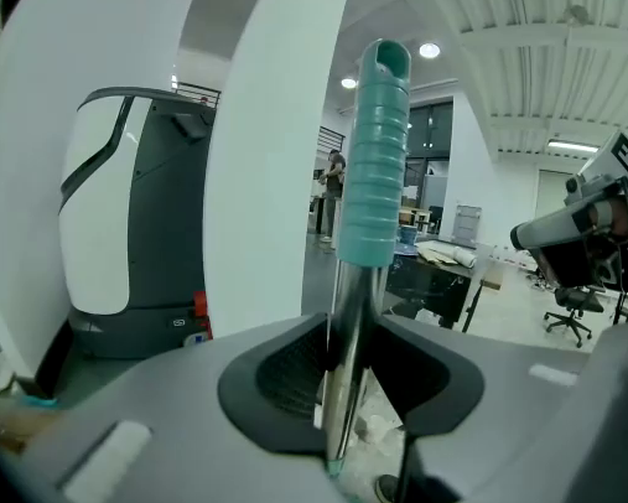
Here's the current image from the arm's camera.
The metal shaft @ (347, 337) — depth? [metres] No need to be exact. Around 0.08m.
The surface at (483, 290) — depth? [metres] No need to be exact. About 2.14m from the camera.
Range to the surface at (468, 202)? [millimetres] Maybe 3763mm.
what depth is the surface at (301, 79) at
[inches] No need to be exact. Estimated at 12in.
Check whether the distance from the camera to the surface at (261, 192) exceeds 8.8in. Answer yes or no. Yes.
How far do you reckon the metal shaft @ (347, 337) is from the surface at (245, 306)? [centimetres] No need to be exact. They're about 35cm apart.
